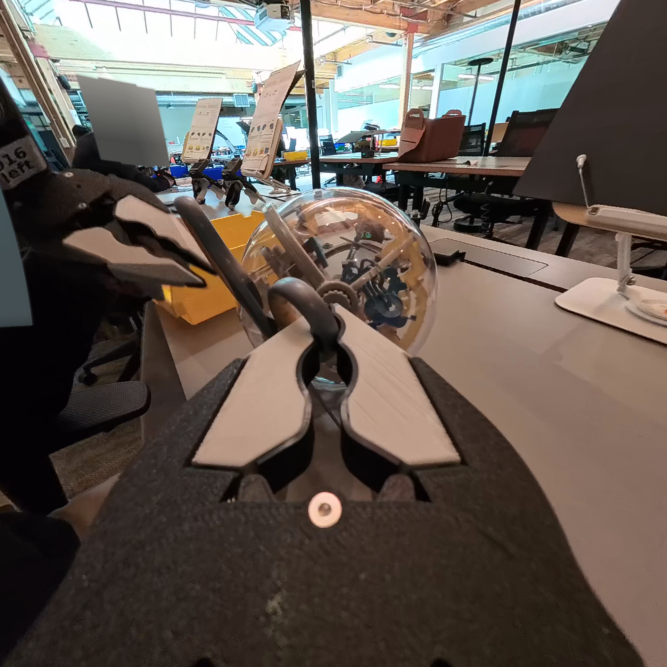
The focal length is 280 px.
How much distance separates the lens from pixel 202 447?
0.07 meters

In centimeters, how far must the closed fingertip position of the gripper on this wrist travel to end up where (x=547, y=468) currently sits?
23.4

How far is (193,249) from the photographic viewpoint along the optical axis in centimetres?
21.6

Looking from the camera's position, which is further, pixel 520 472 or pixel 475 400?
pixel 475 400

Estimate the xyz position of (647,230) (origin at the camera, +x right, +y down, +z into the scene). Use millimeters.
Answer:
(365, -119, 326)

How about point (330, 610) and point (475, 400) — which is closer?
point (330, 610)

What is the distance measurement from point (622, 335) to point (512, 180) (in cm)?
164.8

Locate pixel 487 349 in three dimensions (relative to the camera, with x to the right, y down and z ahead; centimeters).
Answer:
(20.0, 2.1, 36.4)

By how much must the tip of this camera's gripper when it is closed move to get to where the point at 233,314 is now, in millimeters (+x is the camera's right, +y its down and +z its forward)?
(-167, -17, 316)

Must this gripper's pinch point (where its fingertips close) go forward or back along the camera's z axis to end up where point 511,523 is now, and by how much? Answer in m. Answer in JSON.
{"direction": "back", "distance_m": 0.099}

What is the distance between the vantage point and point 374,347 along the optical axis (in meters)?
0.10

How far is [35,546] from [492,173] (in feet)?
6.88

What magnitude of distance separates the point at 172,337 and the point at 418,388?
0.43m

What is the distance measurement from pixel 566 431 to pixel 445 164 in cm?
215.4

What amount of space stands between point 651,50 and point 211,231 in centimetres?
57.4

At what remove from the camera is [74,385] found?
1378mm

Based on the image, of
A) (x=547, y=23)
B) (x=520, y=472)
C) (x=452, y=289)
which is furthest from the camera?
(x=547, y=23)

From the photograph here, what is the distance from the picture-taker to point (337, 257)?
0.20m

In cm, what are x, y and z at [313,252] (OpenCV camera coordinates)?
(-1.4, -5.5, 19.0)

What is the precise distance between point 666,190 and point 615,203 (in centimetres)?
4.2

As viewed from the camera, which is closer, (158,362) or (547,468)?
(547,468)

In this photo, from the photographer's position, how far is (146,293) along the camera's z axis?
0.25m

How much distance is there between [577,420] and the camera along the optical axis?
0.884 feet

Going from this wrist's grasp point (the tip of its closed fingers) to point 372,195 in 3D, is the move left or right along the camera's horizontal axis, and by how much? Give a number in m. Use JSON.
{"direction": "right", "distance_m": 0.030}

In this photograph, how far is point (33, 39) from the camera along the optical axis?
4128 mm

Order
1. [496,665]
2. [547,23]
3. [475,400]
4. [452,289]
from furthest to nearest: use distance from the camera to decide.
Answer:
[547,23]
[452,289]
[475,400]
[496,665]

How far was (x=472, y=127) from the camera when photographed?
3.36 meters
